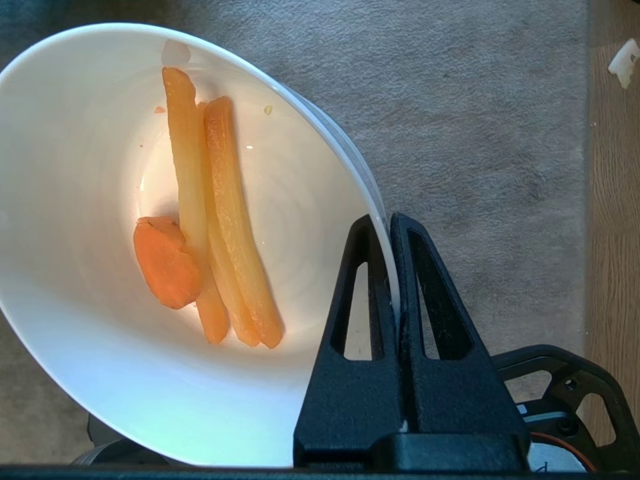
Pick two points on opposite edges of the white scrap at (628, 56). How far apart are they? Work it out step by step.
True size ≈ 5.7 cm
Opposite edges: (618, 77), (635, 42)
Size in pixels = √((635 − 618)² + (77 − 42)²) = 39 px
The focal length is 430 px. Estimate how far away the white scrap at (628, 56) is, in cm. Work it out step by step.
Distance = focal length × true size / size in pixels = 430 × 5.7 / 39 = 62.8 cm
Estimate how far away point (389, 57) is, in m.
0.687
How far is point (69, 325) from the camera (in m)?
0.133
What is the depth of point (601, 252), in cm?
73.5
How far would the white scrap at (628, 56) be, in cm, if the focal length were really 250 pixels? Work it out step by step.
Distance = focal length × true size / size in pixels = 250 × 5.7 / 39 = 36.5 cm
